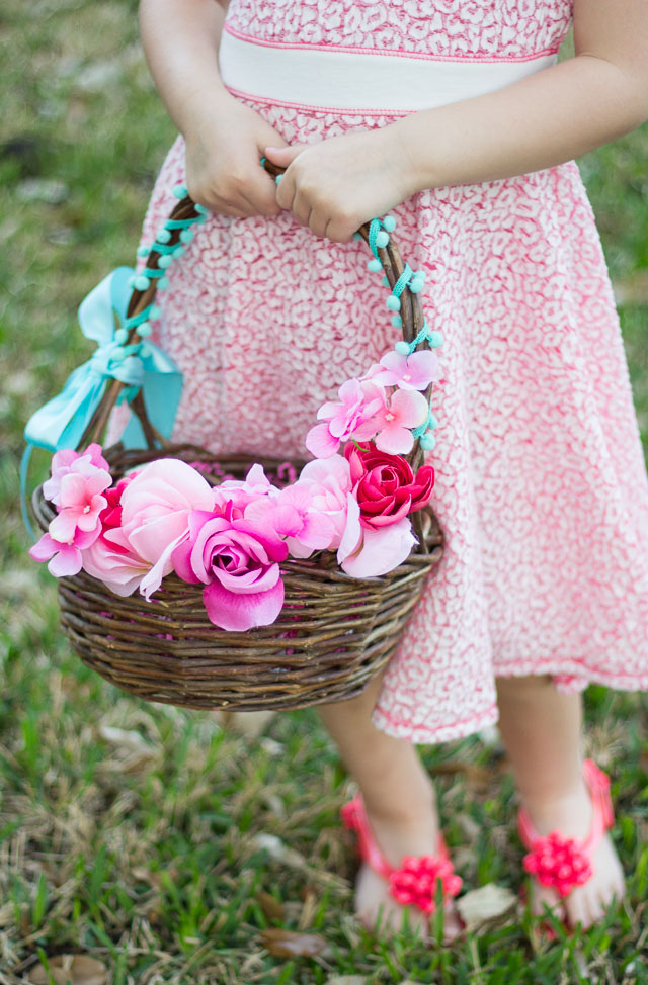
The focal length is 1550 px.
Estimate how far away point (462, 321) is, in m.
1.03
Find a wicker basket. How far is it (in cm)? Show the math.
Pixel: (267, 656)
Edges: (178, 705), (401, 260)
Span in the image = sqrt((401 - 178)**2 + (705 - 260)**2) = 498 px
Real span ~ 30.5 cm
Distance = focal length * real span / span in the image = 1550 * 30.5 / 498 = 94.9 cm
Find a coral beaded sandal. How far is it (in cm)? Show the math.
Pixel: (564, 851)
Edges: (541, 885), (609, 777)
Span in the image = sqrt((609 - 541)**2 + (885 - 777)**2) = 128 px
Real span ~ 9.9 cm
Distance = focal length * real span / span in the image = 1550 * 9.9 / 128 = 119.9 cm
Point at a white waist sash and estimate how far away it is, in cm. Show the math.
Pixel: (361, 77)
Edges: (222, 71), (553, 62)
Span in the image = sqrt((553 - 222)**2 + (71 - 62)**2) = 331 px
Real span ~ 21.1 cm
Distance = focal length * real span / span in the image = 1550 * 21.1 / 331 = 98.8 cm
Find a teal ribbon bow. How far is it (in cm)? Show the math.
Pixel: (99, 372)
Edges: (26, 524), (132, 271)
Span in the image = sqrt((132 - 26)**2 + (524 - 271)**2) = 274 px
Real span ~ 19.0 cm
Distance = focal length * real span / span in the image = 1550 * 19.0 / 274 = 107.5 cm
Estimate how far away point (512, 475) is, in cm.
106.3
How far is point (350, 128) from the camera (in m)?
0.99
